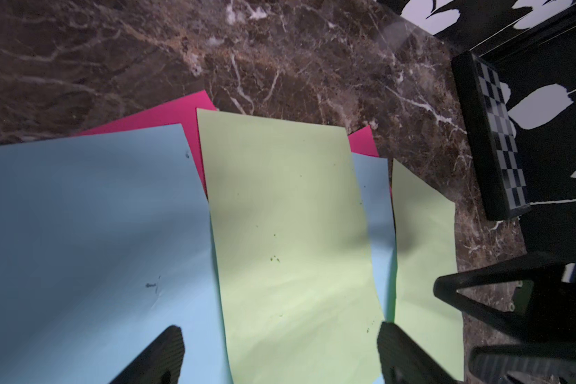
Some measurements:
If the robot picked up the light green paper at [300, 307], it would carry it to the blue paper at [81, 240] by moving it to the left in the frame.
The answer for where the blue paper at [81, 240] is vertically in the image relative to the light green paper at [300, 307] is up.
the light green paper at [300, 307] is the destination; in depth from the camera, the blue paper at [81, 240] goes farther
